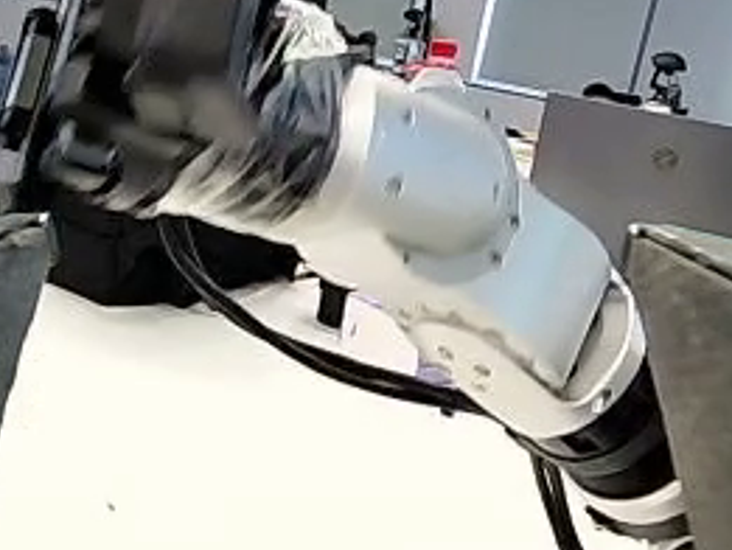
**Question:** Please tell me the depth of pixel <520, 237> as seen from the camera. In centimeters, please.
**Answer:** Roughly 25.1 cm from the viewpoint.

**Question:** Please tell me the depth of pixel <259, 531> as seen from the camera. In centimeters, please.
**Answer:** Roughly 51.4 cm from the viewpoint.

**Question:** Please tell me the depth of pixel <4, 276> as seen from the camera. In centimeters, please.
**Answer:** Roughly 8.8 cm from the viewpoint.

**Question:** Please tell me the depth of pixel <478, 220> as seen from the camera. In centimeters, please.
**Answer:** Roughly 23.6 cm from the viewpoint.

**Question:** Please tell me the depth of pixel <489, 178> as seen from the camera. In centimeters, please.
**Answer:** Roughly 23.8 cm from the viewpoint.

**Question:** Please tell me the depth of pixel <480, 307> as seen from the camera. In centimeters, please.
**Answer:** Roughly 24.4 cm from the viewpoint.

